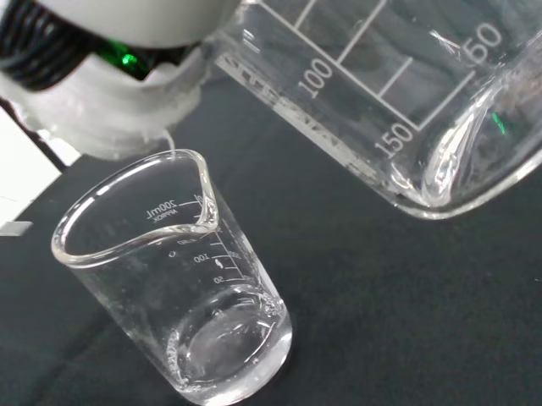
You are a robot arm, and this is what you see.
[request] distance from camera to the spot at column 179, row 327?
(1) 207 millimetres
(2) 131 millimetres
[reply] (1) 207 millimetres
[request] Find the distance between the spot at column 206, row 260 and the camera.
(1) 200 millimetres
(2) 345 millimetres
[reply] (1) 200 millimetres
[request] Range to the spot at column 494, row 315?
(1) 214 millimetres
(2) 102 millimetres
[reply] (1) 214 millimetres
